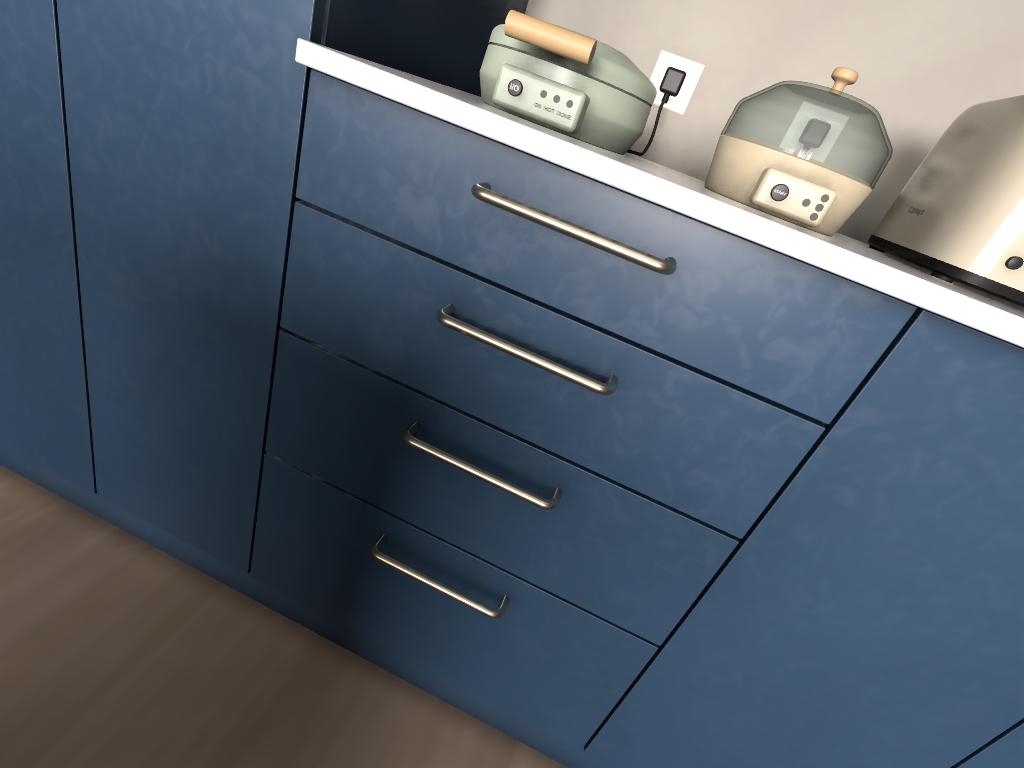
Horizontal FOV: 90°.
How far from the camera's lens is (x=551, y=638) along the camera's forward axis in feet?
2.318

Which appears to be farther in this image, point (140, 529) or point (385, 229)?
point (140, 529)

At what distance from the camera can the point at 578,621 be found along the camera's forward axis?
68.0cm

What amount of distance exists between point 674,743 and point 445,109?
84.5cm

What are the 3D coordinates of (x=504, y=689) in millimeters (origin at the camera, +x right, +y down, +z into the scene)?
(-11, 464, 777)

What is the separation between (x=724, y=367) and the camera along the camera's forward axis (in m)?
0.497

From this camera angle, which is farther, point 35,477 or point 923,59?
point 35,477

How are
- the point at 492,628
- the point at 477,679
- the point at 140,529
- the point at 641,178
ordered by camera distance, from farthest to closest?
the point at 140,529
the point at 477,679
the point at 492,628
the point at 641,178

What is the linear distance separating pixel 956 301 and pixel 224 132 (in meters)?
0.707

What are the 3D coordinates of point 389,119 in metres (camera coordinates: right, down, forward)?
(-0.119, -0.256, 0.496)

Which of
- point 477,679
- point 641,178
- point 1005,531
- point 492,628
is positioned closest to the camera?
point 641,178

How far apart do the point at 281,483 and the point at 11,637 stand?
489 mm

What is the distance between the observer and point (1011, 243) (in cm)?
50.9

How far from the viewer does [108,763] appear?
0.690 meters

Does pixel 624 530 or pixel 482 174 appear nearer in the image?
pixel 482 174

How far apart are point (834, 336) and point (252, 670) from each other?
0.962 m

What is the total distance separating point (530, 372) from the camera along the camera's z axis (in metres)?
0.558

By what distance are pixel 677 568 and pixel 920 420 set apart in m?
0.290

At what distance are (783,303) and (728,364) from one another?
73mm

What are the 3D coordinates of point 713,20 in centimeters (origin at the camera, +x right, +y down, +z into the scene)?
(34.3, -62.0, 87.2)

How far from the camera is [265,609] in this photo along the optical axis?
93.4 cm

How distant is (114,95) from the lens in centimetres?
57.0

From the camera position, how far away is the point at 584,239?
0.451 meters
